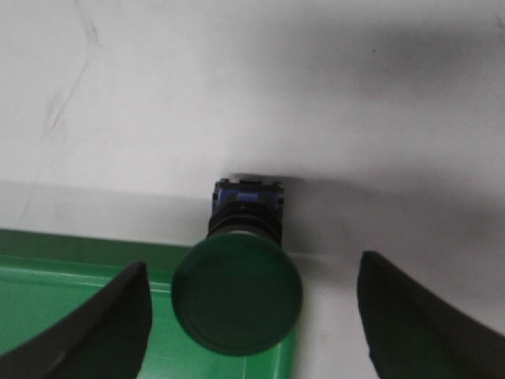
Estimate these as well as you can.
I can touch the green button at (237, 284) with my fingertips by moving 6 mm to the left, 3 mm up and 3 mm back.
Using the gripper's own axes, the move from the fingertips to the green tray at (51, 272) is 88 mm to the left, 24 mm down and 44 mm forward.
